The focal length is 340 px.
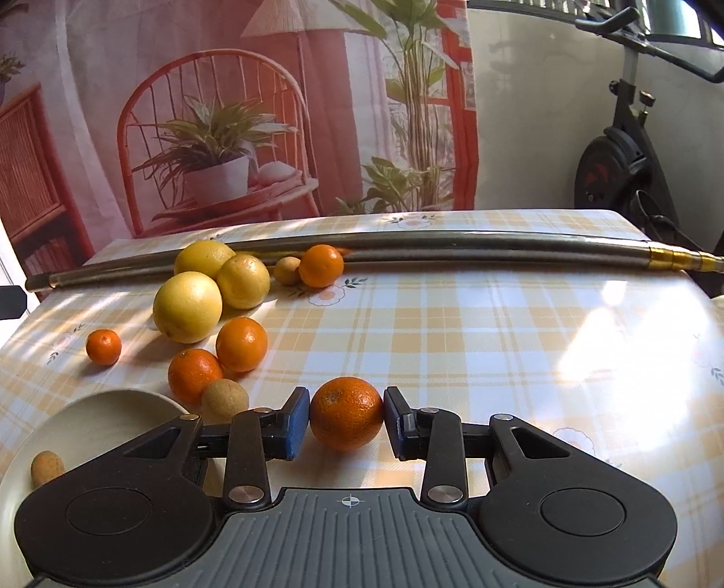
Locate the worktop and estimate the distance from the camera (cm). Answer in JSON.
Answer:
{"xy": [498, 326], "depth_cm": 21.9}

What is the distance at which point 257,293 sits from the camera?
0.267 metres

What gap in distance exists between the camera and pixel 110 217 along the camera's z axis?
0.548 meters

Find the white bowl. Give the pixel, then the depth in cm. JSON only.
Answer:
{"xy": [91, 421], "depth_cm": 17.1}

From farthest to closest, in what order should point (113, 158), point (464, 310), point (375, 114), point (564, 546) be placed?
point (375, 114) > point (113, 158) > point (464, 310) > point (564, 546)

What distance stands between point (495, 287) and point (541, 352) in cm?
7.7

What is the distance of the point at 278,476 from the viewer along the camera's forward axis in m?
0.155

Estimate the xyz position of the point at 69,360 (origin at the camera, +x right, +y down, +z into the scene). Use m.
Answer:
(-0.282, 0.044, 0.255)

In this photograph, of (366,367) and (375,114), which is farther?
(375,114)

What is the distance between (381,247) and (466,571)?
274 mm

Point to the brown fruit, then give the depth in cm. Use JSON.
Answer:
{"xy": [225, 398], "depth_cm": 17.5}

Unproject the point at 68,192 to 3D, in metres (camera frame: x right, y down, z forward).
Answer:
(-0.557, -0.248, 0.468)

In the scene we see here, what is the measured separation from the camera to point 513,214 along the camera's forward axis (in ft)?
1.233

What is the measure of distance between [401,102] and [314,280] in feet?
2.090

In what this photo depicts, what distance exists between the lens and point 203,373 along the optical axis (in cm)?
19.0

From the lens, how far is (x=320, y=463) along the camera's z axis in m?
0.160

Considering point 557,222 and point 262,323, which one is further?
point 557,222

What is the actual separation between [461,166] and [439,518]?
0.944 m

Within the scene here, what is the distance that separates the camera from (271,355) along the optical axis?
0.230 meters

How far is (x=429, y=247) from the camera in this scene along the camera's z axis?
0.284 meters
